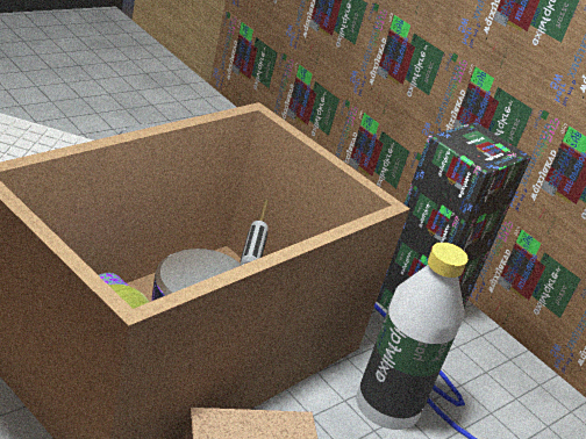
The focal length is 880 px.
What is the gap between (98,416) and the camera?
63.4cm

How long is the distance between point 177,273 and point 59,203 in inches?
4.45

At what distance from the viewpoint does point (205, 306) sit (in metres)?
0.623

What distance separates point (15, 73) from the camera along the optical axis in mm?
1158

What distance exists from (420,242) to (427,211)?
3.4 centimetres

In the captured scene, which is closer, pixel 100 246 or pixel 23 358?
pixel 23 358

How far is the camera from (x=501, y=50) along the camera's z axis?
3.768 feet

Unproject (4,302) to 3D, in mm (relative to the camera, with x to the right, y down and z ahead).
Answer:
(-224, 65, 692)

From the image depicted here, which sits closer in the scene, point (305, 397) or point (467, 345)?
point (305, 397)

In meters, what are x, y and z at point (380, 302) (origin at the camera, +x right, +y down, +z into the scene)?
(0.093, 0.088, 0.929)

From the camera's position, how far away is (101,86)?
3.881 ft

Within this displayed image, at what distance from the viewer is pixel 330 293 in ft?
2.470

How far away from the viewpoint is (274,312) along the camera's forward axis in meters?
0.701

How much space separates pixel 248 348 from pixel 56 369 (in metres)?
0.146

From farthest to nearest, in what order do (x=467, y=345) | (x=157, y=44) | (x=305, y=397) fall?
1. (x=157, y=44)
2. (x=467, y=345)
3. (x=305, y=397)

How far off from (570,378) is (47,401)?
749mm

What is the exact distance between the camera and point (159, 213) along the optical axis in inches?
33.06
